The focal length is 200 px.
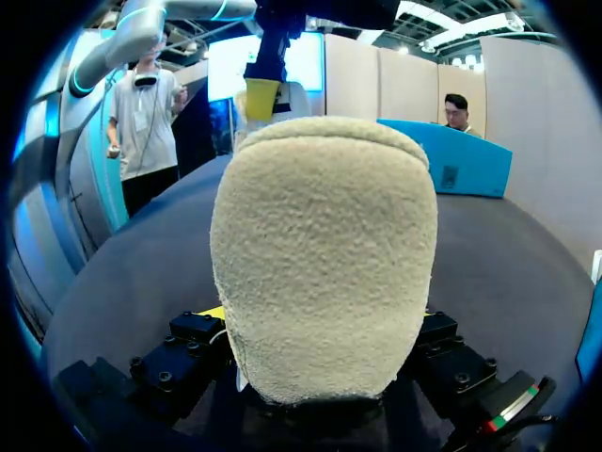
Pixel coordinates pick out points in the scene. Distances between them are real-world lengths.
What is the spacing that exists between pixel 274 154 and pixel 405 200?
33 millimetres

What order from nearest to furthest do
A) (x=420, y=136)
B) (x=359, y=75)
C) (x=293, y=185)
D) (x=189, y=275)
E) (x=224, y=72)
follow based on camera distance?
1. (x=293, y=185)
2. (x=189, y=275)
3. (x=420, y=136)
4. (x=224, y=72)
5. (x=359, y=75)

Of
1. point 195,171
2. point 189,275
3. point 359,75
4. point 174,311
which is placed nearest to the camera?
point 174,311

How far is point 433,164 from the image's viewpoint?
33.7 centimetres

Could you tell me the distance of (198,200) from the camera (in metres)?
0.335

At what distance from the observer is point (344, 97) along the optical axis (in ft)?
5.391

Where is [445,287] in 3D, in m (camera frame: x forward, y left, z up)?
(0.147, -0.119, -0.051)

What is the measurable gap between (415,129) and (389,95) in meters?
1.953

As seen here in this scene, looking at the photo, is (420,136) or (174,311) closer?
(174,311)

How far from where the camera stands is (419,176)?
0.045m

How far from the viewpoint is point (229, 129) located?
172.8 centimetres

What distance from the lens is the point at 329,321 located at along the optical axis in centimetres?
4.6

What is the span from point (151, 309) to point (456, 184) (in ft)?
1.746

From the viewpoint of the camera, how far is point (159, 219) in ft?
0.890

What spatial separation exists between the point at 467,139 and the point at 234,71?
6.110 feet

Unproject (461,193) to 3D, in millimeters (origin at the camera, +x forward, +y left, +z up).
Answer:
(352, -332, 86)

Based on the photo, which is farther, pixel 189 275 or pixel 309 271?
pixel 189 275

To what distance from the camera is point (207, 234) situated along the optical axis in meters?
0.230

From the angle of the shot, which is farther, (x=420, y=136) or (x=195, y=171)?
(x=195, y=171)

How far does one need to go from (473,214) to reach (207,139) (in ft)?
7.427

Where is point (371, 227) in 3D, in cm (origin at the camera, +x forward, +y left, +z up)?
(4.4, -1.3, 0.1)

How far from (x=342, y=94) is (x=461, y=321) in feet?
6.863

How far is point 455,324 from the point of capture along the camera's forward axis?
2.45 inches
